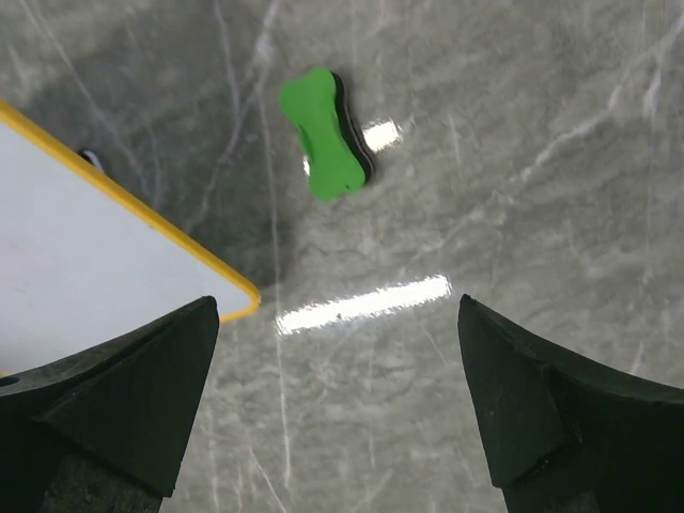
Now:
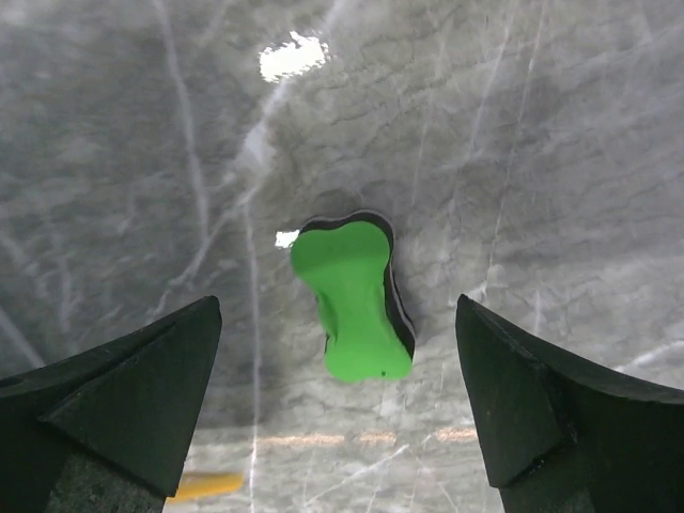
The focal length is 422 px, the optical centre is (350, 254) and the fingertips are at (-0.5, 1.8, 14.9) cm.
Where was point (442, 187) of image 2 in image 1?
[370, 47]
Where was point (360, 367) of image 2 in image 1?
[332, 185]
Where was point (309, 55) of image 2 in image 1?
out of view
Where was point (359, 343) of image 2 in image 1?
[328, 163]
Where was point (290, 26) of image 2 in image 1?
out of view
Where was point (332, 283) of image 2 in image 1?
[305, 116]
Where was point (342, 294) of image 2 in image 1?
[312, 123]
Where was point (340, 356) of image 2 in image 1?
[318, 177]
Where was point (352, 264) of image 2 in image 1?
[314, 97]
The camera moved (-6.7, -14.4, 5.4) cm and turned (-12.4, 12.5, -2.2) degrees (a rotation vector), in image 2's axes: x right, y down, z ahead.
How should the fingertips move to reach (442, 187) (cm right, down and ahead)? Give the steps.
In image 1: (370, 47)
Lens distortion: small
With the camera's turn undone = (370, 47) rotated by (12.4, -12.5, 2.2) degrees = (284, -87)
Parallax in y = -87 - 187 = -274 px
Pixels from centre = -87 - 254 = -341 px
Depth = (focal length · move down - pixels from centre · move ahead) / parallax = (422 · (-14.4) - (-341) · 5.4) / (-274) = (-6076.8 - (-1841.4)) / (-274) = -4235.4 / (-274) = 15.5 cm
Right of the camera = (x - centre x) · depth / focal length = (442 - 350) · 15.5 / 422 = 3.4 cm
Down from the camera = (y - centre y) · depth / focal length = (187 - 254) · 15.5 / 422 = -2.5 cm
From the fingertips = (right, down, depth) - fingertips = (3.4, -2.5, 15.5) - (-0.5, 1.8, 14.9) = (3.9, -4.3, 0.6) cm
Is that point where the fingertips would close? no
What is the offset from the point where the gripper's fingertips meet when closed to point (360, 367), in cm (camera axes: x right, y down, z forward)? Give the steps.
In image 1: (332, 185)
Lens distortion: small
With the camera's turn undone = (332, 185) rotated by (12.4, -12.5, 2.2) degrees = (238, 79)
Parallax in y = 79 - 367 = -288 px
Pixels from centre = 79 - 254 = -175 px
Depth = (focal length · move down - pixels from centre · move ahead) / parallax = (422 · (-14.4) - (-175) · 5.4) / (-288) = (-6076.8 - (-945)) / (-288) = -5131.8 / (-288) = 17.8 cm
Right of the camera = (x - centre x) · depth / focal length = (360 - 350) · 17.8 / 422 = 0.4 cm
Down from the camera = (y - centre y) · depth / focal length = (367 - 254) · 17.8 / 422 = 4.8 cm
From the fingertips = (right, down, depth) - fingertips = (0.4, 4.8, 17.8) - (-0.5, 1.8, 14.9) = (0.9, 3.0, 2.9) cm
Is that point where the fingertips would close? no
